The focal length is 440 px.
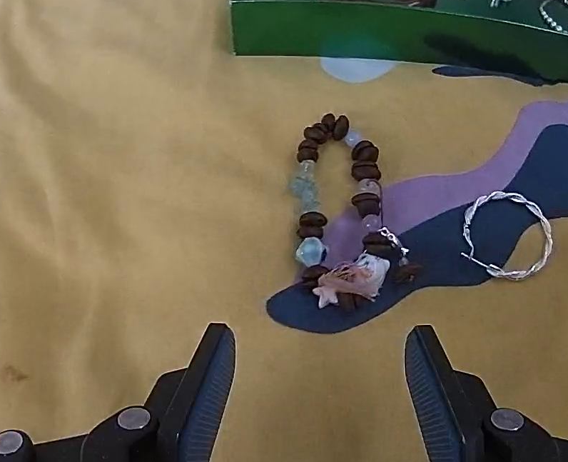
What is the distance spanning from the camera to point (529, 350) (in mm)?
139

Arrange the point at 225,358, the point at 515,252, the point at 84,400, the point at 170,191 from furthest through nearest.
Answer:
the point at 170,191
the point at 515,252
the point at 84,400
the point at 225,358

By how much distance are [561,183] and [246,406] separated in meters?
0.164

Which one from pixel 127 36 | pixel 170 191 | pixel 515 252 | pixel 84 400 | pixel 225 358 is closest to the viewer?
pixel 225 358

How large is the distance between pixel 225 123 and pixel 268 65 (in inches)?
1.78

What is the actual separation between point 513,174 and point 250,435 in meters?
0.152

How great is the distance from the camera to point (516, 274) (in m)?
0.153

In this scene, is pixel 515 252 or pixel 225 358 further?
pixel 515 252

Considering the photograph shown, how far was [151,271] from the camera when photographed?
163 mm

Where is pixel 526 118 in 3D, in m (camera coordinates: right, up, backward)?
(0.119, 0.056, -0.188)

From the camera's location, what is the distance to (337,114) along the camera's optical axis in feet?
0.651

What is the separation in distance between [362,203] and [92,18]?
22.7cm

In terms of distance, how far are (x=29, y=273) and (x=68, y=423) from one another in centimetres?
6.4

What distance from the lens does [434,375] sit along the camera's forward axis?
9.1 cm

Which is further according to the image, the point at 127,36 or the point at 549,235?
the point at 127,36

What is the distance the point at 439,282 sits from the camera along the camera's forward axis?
0.512 feet

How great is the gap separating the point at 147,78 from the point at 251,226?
4.30 inches

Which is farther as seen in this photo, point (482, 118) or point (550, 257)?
point (482, 118)

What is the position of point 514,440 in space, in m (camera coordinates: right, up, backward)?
(0.042, -0.039, -0.067)

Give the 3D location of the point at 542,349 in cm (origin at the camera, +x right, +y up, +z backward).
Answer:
(9.5, -4.5, -13.8)

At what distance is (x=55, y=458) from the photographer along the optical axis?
7.0cm

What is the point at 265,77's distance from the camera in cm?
21.3

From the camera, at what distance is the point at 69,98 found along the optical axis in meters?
0.213
